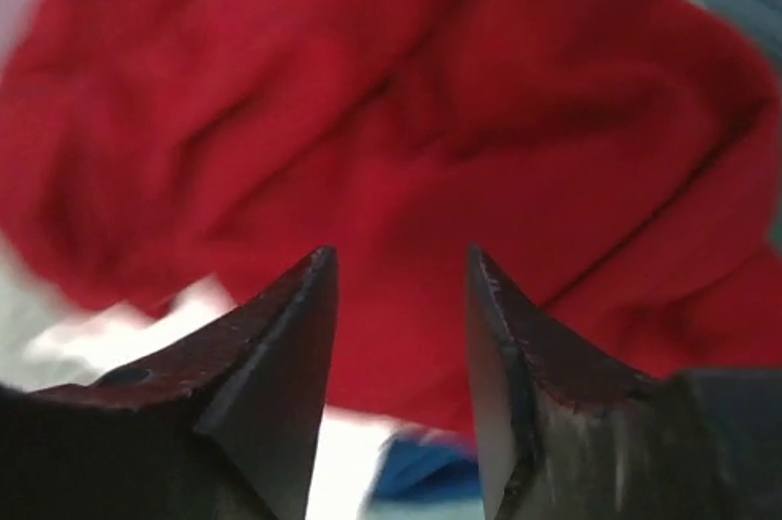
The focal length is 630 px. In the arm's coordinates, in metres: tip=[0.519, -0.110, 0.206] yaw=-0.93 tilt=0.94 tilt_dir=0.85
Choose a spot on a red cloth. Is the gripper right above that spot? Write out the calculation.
Red cloth: at (363, 52)
Spot straight below the gripper: (442, 252)
Offset right in the image: about -0.026 m
Offset up in the image: about 0.063 m
Image right, in the arm's axes = (cos(yaw), sin(yaw)) = (cos(-0.93), sin(-0.93)) = (0.598, -0.802)
Image up, in the arm's axes = (-sin(yaw), cos(yaw)) = (0.802, 0.598)
Move = offset right * image right + offset up * image up = -0.026 * (0.598, -0.802) + 0.063 * (0.802, 0.598) = (0.035, 0.059) m
New position = tip + move = (0.519, -0.110) + (0.035, 0.059) = (0.554, -0.051) m
Length of the move = sqrt(0.035^2 + 0.059^2) = 0.069 m
Lined up (within 0.02 m)? 0.069 >= 0.02, so no
